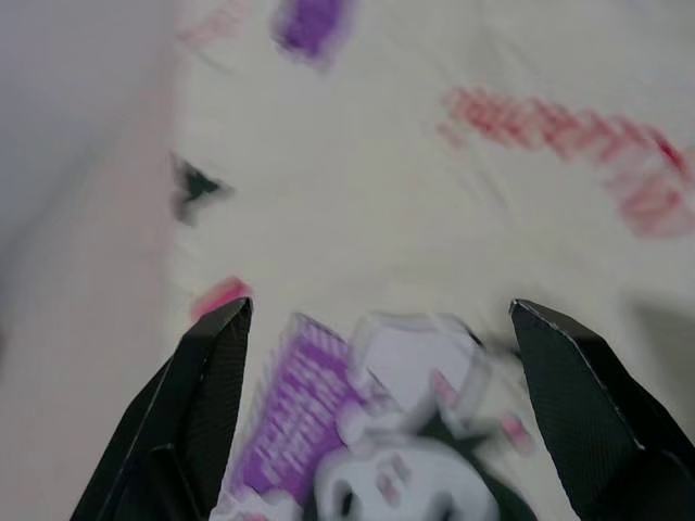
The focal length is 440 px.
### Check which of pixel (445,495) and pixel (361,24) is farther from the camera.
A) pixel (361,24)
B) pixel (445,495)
A

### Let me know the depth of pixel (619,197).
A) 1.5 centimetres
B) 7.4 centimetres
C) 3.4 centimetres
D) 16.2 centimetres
D

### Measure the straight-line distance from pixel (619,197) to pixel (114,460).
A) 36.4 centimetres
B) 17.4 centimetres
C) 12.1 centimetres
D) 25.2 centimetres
B

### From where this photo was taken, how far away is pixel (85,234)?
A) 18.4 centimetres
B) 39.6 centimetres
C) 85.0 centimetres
C

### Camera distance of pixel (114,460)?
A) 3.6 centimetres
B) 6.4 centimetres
B

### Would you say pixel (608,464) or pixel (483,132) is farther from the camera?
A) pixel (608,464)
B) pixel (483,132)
B

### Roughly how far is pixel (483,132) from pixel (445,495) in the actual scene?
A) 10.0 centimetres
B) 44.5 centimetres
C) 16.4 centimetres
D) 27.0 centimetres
C

